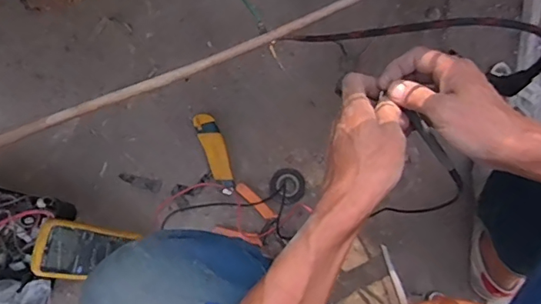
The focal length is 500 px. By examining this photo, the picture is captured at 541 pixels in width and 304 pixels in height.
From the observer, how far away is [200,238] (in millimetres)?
483

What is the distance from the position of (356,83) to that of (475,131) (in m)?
0.118

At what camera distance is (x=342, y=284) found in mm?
868

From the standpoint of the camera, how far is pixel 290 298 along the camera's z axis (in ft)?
1.282

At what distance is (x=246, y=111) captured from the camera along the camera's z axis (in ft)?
3.128

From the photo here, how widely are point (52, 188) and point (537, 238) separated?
0.822m

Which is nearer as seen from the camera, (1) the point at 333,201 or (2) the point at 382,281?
(1) the point at 333,201

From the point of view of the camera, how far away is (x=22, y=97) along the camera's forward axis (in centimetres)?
95.4

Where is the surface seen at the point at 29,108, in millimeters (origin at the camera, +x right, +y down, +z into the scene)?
(-448, -82, 946)

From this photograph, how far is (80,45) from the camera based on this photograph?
99.7 cm

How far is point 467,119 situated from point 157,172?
63.0 centimetres

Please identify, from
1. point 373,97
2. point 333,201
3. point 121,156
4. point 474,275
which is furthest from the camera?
point 121,156

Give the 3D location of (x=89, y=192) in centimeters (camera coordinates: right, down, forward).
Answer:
(-33.5, 7.4, 94.1)

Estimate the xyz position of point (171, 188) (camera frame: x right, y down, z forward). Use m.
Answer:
(-0.180, 0.067, 0.918)

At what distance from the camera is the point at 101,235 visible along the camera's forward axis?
81.9 centimetres

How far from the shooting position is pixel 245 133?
0.942 meters

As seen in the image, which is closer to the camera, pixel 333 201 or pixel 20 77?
pixel 333 201

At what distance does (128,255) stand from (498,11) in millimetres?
878

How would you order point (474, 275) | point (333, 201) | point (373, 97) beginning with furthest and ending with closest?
point (474, 275) > point (373, 97) > point (333, 201)

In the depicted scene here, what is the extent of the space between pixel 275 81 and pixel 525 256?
1.719 feet

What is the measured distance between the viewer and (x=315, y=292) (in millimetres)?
398

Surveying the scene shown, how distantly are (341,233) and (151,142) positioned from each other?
0.602m

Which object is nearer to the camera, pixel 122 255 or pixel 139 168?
pixel 122 255
